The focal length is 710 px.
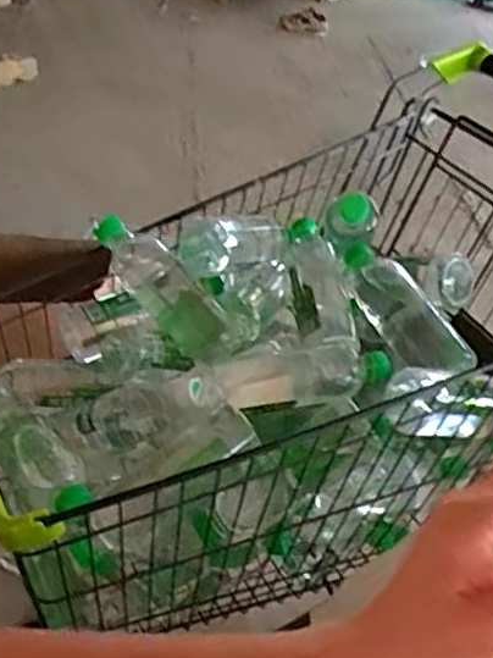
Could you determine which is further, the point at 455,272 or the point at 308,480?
the point at 455,272

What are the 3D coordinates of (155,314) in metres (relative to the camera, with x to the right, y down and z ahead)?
(-0.105, -0.017, 0.816)

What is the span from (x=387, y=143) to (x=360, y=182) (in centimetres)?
6.1

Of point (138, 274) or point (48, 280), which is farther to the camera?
point (48, 280)

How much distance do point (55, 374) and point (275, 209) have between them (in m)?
0.345

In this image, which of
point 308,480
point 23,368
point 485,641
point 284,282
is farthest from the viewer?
point 284,282

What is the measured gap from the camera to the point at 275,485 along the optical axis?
62.8 centimetres

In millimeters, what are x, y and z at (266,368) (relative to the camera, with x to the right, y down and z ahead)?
(21, 42, 753)

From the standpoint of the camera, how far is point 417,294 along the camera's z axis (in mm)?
823

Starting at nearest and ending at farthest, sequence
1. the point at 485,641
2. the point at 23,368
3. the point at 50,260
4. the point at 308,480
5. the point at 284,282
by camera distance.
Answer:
the point at 485,641, the point at 308,480, the point at 23,368, the point at 284,282, the point at 50,260

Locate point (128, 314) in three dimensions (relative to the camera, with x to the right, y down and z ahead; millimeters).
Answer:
(-136, -17, 814)

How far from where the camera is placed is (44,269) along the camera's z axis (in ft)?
5.536

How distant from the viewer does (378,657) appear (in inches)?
10.79

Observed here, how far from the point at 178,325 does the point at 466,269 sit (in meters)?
0.336

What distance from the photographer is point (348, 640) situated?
0.944 feet

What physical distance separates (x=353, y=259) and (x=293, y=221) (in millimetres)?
106

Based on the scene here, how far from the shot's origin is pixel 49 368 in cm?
81.4

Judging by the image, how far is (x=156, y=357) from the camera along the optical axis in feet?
2.512

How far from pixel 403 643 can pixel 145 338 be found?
551 millimetres

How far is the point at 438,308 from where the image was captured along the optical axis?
83.6cm

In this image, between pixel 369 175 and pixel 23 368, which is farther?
pixel 369 175

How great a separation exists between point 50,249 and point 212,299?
0.959 m

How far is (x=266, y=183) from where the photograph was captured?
2.874 feet
